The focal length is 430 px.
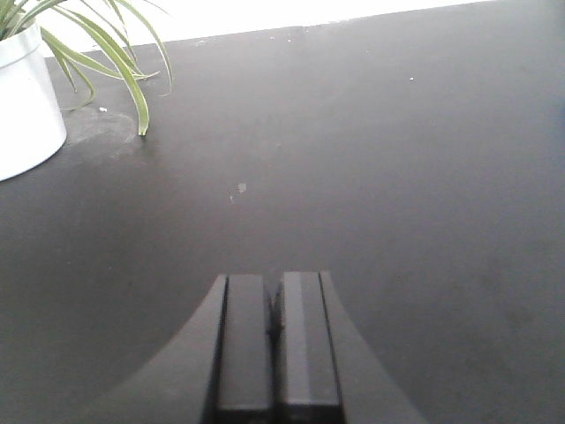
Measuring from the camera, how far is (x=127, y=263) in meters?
0.327

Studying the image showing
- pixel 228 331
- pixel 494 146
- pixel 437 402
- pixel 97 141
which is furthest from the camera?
pixel 97 141

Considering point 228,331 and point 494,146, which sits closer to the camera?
point 228,331

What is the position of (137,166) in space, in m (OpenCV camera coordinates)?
(-0.137, -0.027, 0.440)

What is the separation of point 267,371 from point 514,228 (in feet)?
0.926

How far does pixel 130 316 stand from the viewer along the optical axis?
286 millimetres

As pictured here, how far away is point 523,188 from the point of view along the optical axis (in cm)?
34.0

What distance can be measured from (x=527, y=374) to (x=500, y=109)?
0.971ft

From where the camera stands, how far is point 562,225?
0.304m

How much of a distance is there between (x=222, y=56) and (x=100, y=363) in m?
0.515

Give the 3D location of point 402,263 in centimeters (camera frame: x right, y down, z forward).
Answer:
(8.7, 4.8, 29.5)

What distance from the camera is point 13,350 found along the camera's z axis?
0.893 ft

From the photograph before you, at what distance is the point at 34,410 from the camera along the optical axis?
0.239 meters

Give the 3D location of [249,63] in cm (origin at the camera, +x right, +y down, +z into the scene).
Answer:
(-3.5, -19.1, 63.7)

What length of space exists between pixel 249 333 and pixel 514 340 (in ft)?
0.681

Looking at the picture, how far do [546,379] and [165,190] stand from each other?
12.31 inches

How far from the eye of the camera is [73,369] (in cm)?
25.7

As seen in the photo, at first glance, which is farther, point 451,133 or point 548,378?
point 451,133

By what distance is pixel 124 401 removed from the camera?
0.227 feet

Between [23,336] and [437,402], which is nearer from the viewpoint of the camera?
[437,402]

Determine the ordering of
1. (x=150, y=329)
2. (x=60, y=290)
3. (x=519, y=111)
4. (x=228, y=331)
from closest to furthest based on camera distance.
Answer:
(x=228, y=331) → (x=150, y=329) → (x=60, y=290) → (x=519, y=111)

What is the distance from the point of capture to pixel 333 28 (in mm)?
713

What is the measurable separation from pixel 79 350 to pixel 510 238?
0.291 metres
